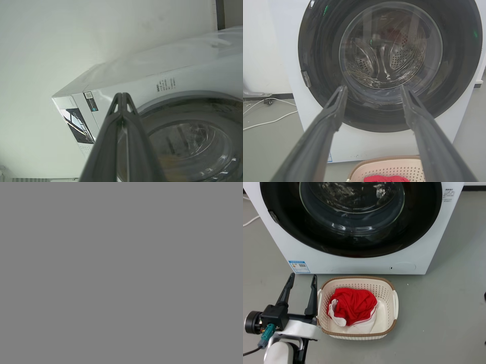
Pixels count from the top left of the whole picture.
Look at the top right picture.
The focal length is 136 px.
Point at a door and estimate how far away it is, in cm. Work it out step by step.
Location: (319, 54)
Endpoints: (299, 58), (479, 58)
Span in pixels = 479 - 299 = 180 px
Physical span: about 48.7 cm
Distance from the camera = focal length * physical span / span in pixels = 136 * 48.7 / 180 = 36.8 cm
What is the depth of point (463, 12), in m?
0.322
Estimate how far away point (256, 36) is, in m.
0.853
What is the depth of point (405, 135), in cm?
54.5
